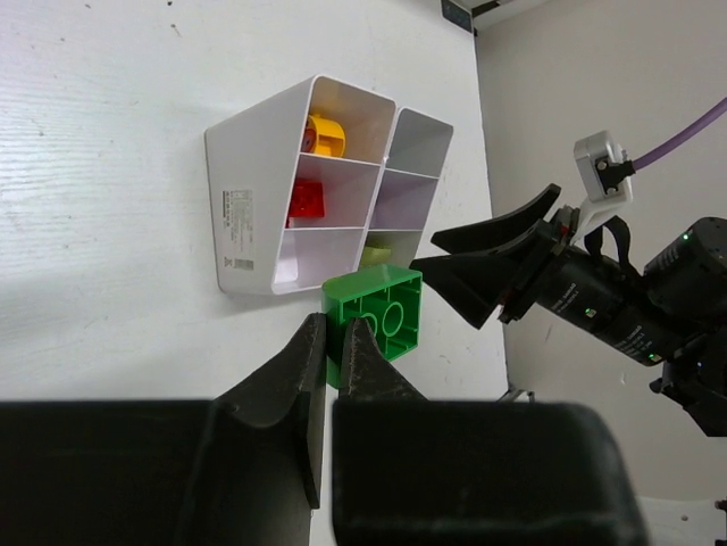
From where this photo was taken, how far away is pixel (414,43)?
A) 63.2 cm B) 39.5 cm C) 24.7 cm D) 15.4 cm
A) 63.2 cm
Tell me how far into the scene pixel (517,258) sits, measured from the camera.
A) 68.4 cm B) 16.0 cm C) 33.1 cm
C) 33.1 cm
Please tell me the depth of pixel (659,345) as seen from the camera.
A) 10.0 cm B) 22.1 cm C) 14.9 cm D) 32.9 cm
D) 32.9 cm
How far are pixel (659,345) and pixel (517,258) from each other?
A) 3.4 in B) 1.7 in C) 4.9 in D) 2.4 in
C) 4.9 in
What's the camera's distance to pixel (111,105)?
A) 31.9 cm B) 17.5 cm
A) 31.9 cm
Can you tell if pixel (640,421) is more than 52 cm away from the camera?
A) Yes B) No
A) Yes
